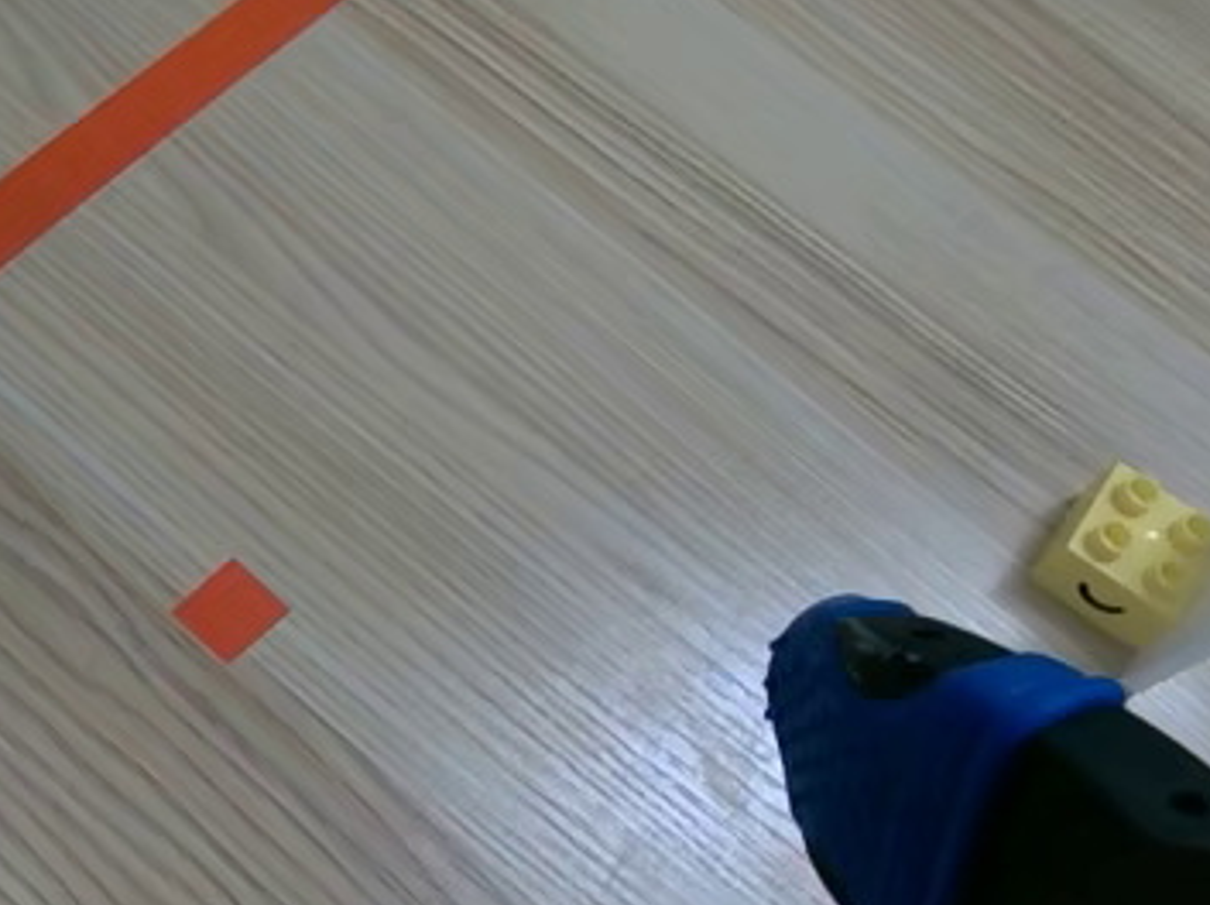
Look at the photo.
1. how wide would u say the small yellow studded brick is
1.4 in
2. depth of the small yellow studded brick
13.4 in
